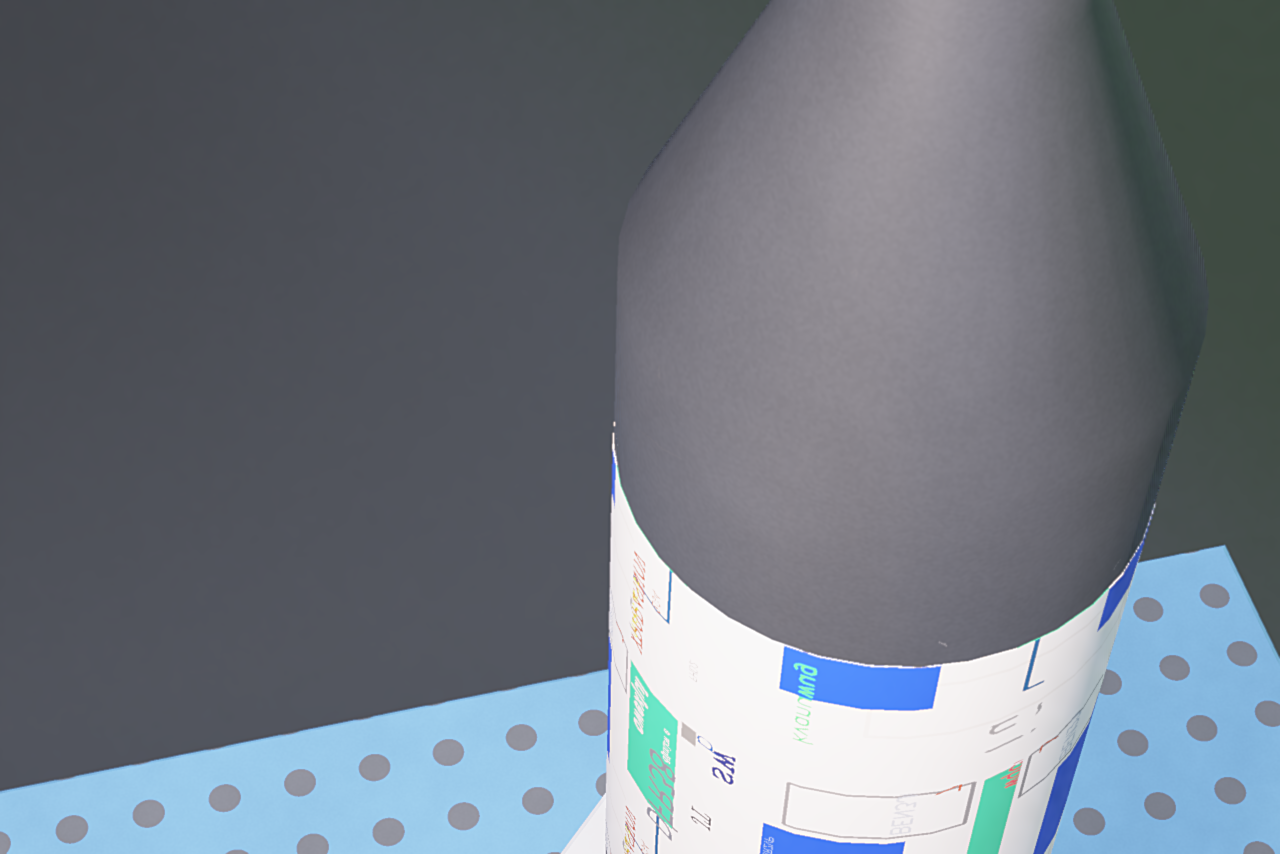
The point at (158,625) closer than the point at (1054,495)?
Answer: no
How far is it from the point at (736,425) over to the point at (637,272) (cm)?
Answer: roughly 2.6 cm
how far is it the point at (158,625) to the point at (58,484)
In cm, please.
Answer: roughly 13.9 cm
